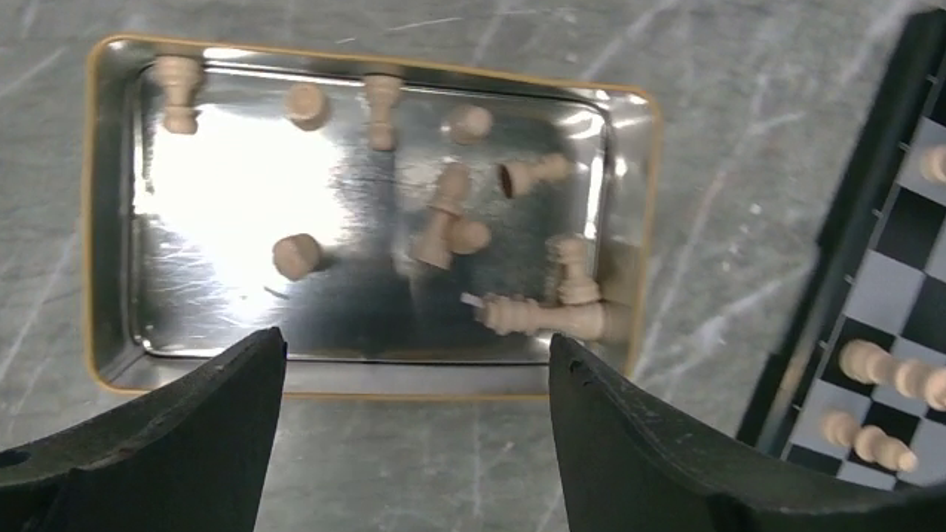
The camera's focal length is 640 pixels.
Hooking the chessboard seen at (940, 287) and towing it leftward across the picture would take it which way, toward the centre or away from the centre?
toward the centre

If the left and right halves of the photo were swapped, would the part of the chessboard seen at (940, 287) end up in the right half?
no

